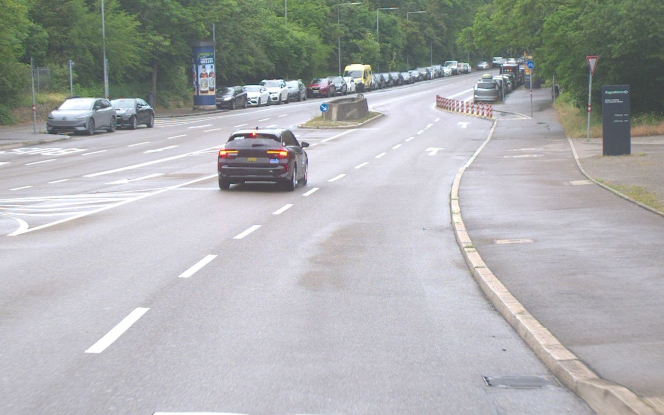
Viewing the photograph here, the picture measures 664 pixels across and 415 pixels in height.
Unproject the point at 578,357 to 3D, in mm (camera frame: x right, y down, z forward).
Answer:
(1752, 1060, 11558)

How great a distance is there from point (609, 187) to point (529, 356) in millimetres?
24629

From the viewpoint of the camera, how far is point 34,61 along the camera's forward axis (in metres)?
77.7

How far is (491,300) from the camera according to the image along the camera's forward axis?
53.9 feet

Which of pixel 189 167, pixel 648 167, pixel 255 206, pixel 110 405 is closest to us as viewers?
pixel 110 405

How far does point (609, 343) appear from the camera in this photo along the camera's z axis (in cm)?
1216

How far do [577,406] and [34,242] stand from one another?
44.5 feet

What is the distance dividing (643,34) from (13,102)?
2997 centimetres

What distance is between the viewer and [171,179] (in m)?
41.8

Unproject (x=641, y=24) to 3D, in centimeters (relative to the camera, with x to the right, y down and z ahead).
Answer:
(1208, -710, 6324)

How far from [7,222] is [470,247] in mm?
8013

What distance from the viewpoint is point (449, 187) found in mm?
40478

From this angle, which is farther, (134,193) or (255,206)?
(134,193)

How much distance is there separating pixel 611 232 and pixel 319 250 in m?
4.47

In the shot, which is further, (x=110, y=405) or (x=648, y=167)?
(x=648, y=167)

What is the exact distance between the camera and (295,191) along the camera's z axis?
36.0 metres

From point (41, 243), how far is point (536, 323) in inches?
412

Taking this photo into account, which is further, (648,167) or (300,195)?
(648,167)

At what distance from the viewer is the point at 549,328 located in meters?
13.2

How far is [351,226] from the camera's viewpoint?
89.6 ft

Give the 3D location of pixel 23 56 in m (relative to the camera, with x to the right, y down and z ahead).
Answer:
(-14.96, -7.28, 78.00)

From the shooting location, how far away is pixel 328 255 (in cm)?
2196

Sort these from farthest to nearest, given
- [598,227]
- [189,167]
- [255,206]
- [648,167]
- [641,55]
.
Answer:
[641,55] > [189,167] > [648,167] > [255,206] > [598,227]
